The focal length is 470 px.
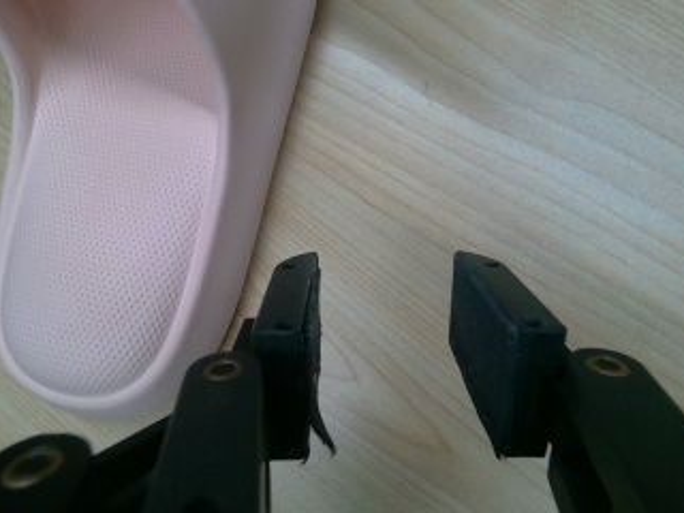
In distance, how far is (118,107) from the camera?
6.30 inches

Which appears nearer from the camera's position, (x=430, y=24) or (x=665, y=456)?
(x=665, y=456)

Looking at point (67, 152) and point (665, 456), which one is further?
point (67, 152)

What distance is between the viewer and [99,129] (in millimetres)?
159

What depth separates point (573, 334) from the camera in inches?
6.13

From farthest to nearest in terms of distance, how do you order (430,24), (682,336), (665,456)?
(430,24)
(682,336)
(665,456)

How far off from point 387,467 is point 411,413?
0.021 m

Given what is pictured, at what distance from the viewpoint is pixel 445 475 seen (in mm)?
159

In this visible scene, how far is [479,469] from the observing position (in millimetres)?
157

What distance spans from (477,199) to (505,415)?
0.103 m

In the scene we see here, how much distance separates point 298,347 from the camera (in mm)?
72

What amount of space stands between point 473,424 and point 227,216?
10.9cm

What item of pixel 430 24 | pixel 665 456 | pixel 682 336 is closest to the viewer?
pixel 665 456

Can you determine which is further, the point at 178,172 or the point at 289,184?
the point at 289,184

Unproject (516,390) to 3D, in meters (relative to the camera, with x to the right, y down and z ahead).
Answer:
(0.027, 0.021, 0.072)

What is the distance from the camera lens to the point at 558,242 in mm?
159

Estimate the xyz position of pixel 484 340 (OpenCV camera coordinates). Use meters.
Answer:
(0.025, 0.015, 0.083)

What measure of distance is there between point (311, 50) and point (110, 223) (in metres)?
0.097

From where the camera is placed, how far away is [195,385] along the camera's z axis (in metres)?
0.067

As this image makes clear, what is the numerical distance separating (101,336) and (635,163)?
187 millimetres

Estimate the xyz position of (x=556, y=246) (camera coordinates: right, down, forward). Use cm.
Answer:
(7.4, -0.3, 15.9)

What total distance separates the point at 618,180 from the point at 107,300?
0.175 metres

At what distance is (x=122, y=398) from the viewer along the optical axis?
5.96 inches
